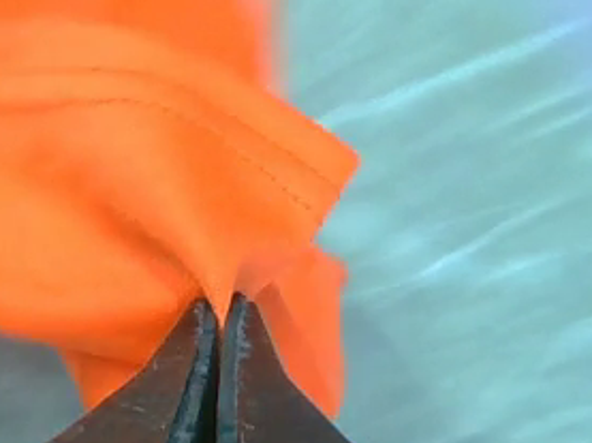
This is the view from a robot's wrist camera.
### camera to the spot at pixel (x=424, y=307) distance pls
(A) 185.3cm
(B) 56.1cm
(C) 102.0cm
(B) 56.1cm

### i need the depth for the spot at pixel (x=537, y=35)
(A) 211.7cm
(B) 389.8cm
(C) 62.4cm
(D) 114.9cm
(C) 62.4cm

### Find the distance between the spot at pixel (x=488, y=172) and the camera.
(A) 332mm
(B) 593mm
(B) 593mm

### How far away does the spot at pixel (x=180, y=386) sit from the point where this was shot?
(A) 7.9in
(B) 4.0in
(B) 4.0in

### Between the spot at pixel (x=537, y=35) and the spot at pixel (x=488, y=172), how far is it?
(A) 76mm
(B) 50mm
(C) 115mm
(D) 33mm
(C) 115mm

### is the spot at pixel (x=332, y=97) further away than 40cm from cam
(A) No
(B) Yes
(B) Yes

